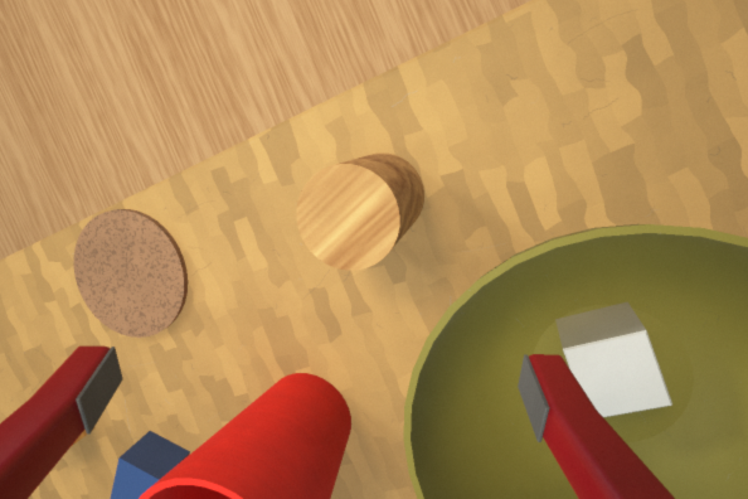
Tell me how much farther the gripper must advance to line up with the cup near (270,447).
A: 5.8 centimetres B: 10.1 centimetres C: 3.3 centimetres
A
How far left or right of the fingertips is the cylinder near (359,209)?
right: 0.8 centimetres
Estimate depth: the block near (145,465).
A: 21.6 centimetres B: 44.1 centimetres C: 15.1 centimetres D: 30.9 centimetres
D
